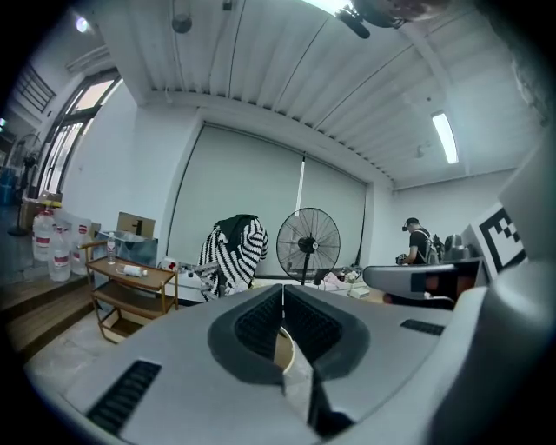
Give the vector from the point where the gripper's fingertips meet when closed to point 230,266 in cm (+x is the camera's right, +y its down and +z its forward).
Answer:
(-43.0, 33.0, 94.4)

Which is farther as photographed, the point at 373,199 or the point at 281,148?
the point at 373,199

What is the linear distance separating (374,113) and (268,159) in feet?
5.627

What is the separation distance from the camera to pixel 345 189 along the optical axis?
244.3cm

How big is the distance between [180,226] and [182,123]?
54.92 inches

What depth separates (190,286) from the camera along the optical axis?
4.215 ft

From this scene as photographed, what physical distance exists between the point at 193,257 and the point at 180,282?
0.353m

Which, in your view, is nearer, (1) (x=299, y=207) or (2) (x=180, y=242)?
(2) (x=180, y=242)

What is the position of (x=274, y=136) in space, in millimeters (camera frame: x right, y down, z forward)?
(-92, -1343, 1844)

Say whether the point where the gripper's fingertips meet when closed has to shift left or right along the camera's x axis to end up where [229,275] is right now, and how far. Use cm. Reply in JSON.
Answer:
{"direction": "left", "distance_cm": 43.3}

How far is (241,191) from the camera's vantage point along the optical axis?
5.705ft

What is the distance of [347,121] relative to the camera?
1.568 meters

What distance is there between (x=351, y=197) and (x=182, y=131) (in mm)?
3090

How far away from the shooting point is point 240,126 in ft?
5.548

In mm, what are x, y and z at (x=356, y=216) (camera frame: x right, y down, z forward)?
(1609, -102, 2534)

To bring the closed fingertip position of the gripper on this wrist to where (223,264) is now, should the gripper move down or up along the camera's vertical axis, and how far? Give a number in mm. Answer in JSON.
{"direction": "down", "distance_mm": 309}

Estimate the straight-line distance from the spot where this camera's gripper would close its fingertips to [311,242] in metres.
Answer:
1.251

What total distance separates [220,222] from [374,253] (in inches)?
115.68

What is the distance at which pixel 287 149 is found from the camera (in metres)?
2.024

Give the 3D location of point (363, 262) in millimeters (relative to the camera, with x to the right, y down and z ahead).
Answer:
(1764, 855, 2443)

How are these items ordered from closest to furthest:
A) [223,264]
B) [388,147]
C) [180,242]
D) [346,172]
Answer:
[223,264] < [180,242] < [388,147] < [346,172]

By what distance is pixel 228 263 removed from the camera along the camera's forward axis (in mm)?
1049

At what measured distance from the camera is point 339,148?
2.100 metres

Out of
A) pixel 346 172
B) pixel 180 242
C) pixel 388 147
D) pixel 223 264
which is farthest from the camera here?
pixel 346 172

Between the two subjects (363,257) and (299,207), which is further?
(363,257)

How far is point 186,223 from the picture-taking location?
1475 millimetres

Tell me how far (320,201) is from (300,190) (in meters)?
0.415
